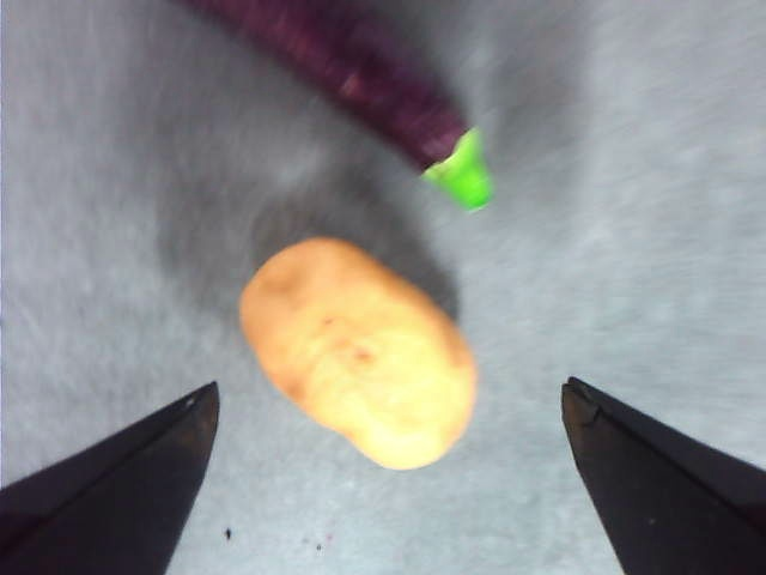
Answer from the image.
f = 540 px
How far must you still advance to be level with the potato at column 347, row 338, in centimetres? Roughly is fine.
5cm
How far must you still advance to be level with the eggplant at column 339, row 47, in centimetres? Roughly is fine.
9cm
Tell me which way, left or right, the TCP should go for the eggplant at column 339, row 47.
Left
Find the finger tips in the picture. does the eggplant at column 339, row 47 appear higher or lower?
Higher
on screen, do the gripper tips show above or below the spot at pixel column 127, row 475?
Above
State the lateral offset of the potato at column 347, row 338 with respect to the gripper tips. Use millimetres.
15mm left
